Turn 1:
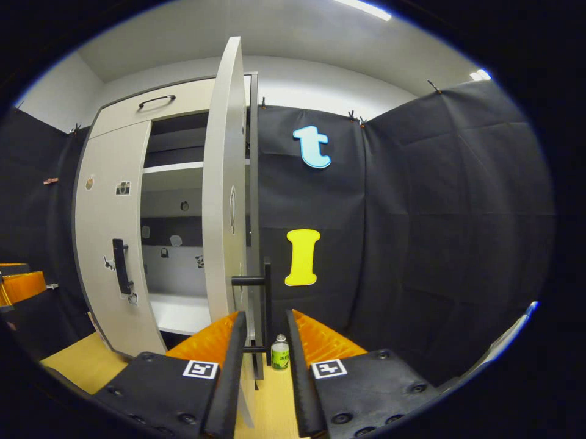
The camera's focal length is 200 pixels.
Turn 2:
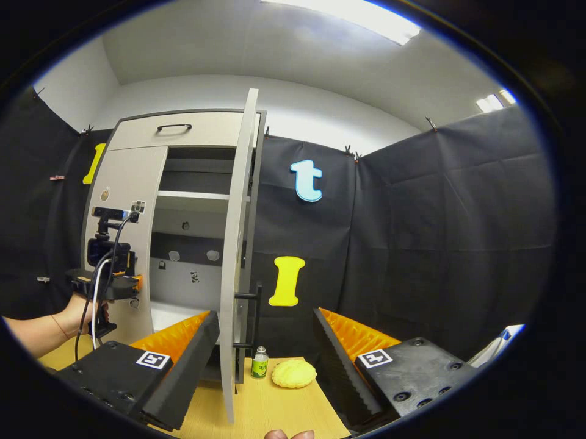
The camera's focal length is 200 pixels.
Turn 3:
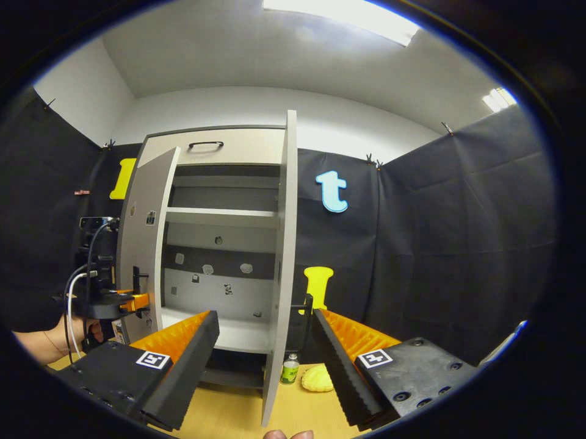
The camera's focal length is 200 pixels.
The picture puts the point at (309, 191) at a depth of 107.6 cm.
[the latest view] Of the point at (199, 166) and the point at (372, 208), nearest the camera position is the point at (199, 166).
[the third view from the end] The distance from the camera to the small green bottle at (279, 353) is 47.5 cm.
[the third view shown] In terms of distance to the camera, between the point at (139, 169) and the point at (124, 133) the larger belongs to the point at (124, 133).
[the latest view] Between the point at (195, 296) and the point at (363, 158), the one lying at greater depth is the point at (363, 158).
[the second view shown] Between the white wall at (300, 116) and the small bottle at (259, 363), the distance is 200.9 cm.
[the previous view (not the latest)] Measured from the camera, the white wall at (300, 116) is 160.4 cm away.
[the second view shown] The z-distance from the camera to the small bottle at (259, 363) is 51.2 cm.
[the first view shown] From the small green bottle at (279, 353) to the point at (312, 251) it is 56.6 cm.
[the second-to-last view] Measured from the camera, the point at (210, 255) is 73.0 cm away.
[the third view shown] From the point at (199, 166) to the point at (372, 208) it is 102.1 cm.
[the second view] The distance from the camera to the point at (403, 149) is 94.4 cm.
